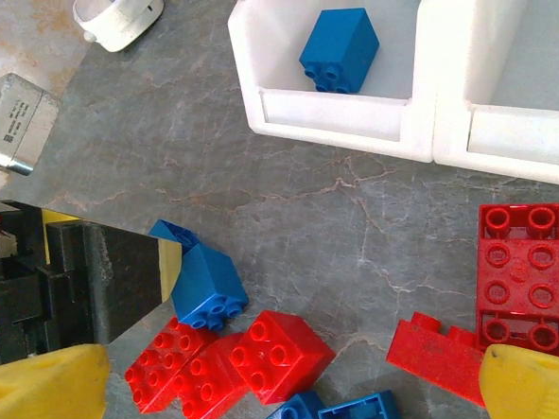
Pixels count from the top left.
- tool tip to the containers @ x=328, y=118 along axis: 139 millimetres
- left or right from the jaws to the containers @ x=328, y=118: Right
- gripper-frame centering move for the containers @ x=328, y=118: Right: 18 millimetres, then up: 36 millimetres
